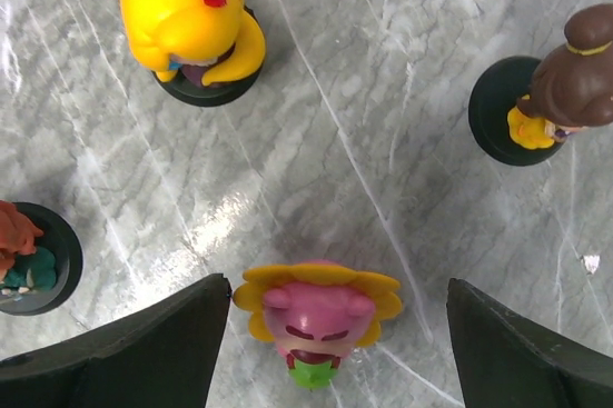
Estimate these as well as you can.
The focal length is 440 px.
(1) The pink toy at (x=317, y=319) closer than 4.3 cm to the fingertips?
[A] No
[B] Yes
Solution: B
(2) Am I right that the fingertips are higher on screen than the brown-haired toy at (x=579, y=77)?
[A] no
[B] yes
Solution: A
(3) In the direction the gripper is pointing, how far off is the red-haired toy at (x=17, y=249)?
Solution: 0.8 cm
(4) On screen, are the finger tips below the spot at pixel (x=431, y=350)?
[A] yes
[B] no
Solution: B
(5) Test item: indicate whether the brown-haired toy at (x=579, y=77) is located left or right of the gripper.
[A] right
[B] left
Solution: A
